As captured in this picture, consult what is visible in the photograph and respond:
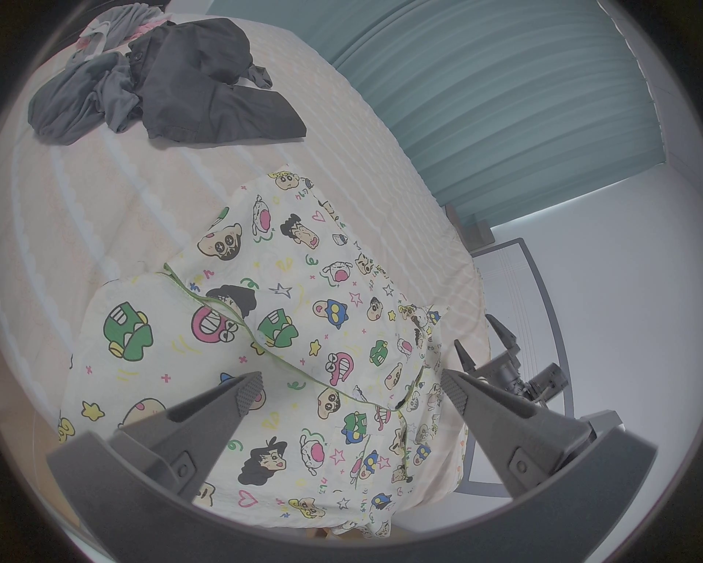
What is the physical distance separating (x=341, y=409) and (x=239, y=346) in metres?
0.163

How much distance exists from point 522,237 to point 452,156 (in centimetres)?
79.2

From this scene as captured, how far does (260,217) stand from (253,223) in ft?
0.053

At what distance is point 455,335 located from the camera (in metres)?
0.572

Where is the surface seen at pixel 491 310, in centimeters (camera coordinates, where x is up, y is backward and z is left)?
(-16.7, -94.7, -82.1)

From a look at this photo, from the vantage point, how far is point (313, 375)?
0.218 meters

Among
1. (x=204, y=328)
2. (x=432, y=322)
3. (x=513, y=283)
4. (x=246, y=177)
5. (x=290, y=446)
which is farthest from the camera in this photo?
(x=513, y=283)

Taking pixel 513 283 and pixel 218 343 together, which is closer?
pixel 218 343

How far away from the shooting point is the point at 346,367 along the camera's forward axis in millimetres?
258

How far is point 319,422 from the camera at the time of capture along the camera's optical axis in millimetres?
205

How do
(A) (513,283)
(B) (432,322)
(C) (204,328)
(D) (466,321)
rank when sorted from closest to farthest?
(C) (204,328)
(B) (432,322)
(D) (466,321)
(A) (513,283)

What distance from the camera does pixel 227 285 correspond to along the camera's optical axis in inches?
6.76

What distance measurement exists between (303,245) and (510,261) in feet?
4.579

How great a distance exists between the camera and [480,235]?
1.279 m

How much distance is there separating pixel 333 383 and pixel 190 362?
0.173 m

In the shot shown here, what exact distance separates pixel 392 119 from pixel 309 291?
1.467m

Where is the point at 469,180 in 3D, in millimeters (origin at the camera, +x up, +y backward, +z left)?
(785, -1220, -929)

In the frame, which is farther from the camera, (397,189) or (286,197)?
(397,189)

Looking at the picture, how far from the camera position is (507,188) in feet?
3.690

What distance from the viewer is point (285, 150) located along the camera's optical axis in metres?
0.297

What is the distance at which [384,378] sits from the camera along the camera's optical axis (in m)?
0.301

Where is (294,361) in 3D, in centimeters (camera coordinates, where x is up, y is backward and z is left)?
(-9.2, -20.5, 6.5)

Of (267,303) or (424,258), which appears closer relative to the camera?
(267,303)
